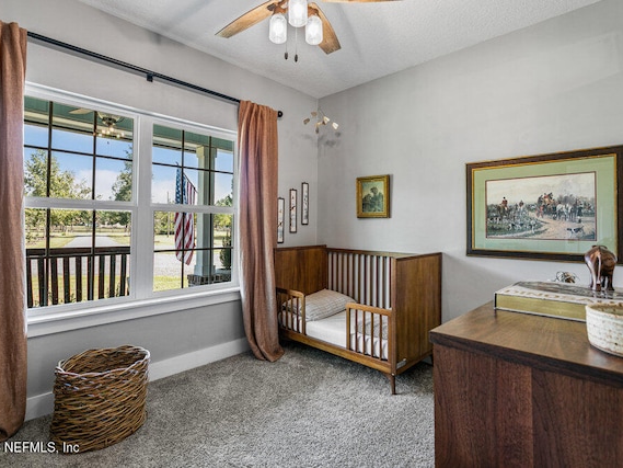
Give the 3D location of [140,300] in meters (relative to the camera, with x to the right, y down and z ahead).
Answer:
(-1.35, 0.53, 2.66)

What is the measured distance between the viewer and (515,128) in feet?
8.65

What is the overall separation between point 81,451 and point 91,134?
2.05 meters

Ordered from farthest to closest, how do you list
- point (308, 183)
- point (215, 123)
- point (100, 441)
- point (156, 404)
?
point (308, 183)
point (215, 123)
point (156, 404)
point (100, 441)

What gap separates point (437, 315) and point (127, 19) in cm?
340

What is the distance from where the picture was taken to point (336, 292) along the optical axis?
11.9ft

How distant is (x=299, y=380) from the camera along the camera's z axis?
2.65 m

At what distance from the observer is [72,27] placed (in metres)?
2.26

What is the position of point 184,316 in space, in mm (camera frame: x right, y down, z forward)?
(-1084, 701, 2869)

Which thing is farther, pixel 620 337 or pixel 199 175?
pixel 199 175

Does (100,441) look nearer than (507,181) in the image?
Yes

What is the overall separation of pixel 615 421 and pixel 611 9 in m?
2.80

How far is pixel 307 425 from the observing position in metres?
2.05

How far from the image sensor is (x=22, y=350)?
1955mm

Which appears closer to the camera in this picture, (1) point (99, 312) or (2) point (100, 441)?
(2) point (100, 441)

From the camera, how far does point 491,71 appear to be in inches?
108

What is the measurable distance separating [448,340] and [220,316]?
2541mm

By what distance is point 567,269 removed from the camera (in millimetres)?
2384

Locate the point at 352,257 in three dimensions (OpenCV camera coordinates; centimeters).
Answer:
(43, 25, 360)

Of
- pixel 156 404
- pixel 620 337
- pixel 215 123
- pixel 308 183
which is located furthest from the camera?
pixel 308 183

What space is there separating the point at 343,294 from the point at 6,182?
9.27 feet

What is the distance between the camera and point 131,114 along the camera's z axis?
2.62 m

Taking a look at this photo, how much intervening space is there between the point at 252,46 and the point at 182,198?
4.71ft
